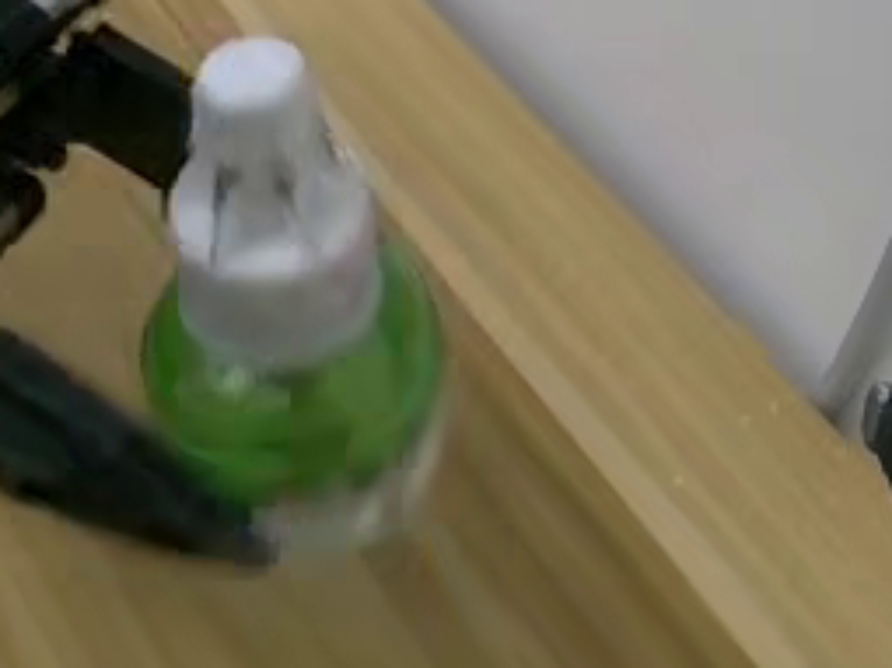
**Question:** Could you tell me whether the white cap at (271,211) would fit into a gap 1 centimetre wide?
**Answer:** no

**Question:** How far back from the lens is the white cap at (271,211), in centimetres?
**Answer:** 18.5

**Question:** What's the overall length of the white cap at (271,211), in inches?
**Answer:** 1.9

